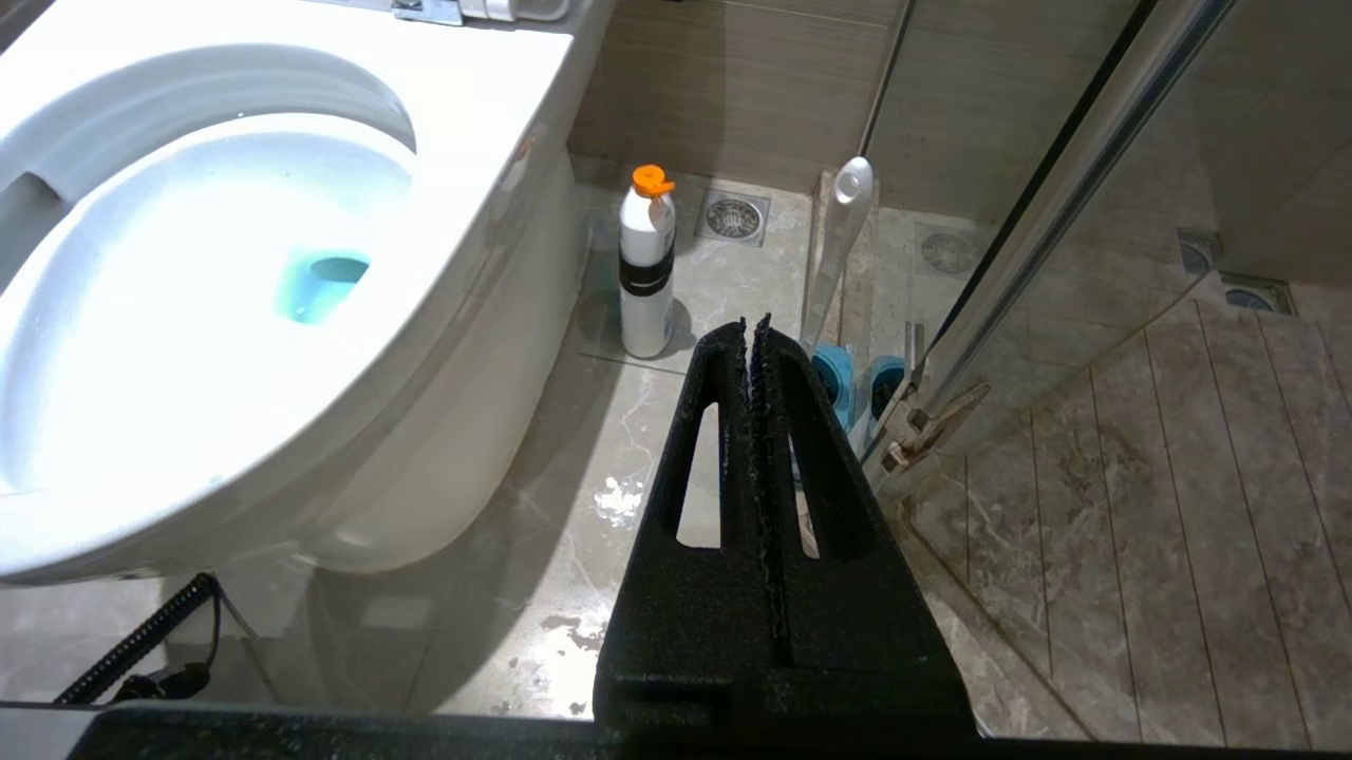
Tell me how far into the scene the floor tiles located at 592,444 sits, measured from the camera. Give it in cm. 80.5 cm.
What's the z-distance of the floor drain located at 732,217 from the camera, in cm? 101.3 cm.
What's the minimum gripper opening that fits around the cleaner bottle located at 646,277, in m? 0.061 m.
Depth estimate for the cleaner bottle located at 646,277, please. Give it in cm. 73.5 cm.
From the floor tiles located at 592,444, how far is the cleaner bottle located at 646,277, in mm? 212 mm.
